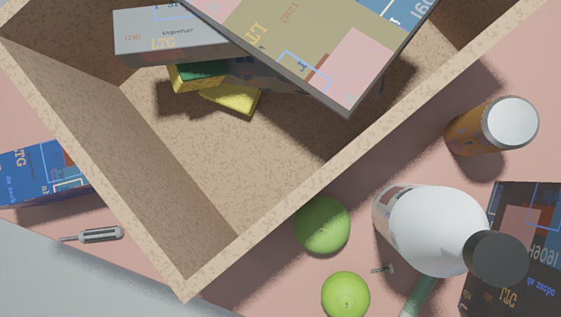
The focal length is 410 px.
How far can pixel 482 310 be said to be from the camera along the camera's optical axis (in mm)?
443

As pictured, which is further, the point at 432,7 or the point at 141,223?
the point at 432,7

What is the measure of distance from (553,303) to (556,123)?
0.892 feet

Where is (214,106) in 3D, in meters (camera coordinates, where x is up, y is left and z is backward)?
(0.071, 0.091, -0.555)

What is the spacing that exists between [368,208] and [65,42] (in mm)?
401

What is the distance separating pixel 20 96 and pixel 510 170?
67.9 cm

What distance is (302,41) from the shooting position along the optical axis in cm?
34.9

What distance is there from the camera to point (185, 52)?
15.68 inches

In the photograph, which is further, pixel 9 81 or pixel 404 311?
pixel 9 81

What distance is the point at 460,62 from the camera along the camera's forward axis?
0.312 m

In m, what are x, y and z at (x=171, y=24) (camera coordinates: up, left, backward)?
(0.129, 0.104, -0.389)

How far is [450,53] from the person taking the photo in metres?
0.524

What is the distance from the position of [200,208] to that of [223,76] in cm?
16.0

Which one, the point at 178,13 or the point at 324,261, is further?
the point at 324,261

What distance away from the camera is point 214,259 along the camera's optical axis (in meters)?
0.326

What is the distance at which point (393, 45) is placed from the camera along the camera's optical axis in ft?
1.112

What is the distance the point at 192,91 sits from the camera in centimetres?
56.0
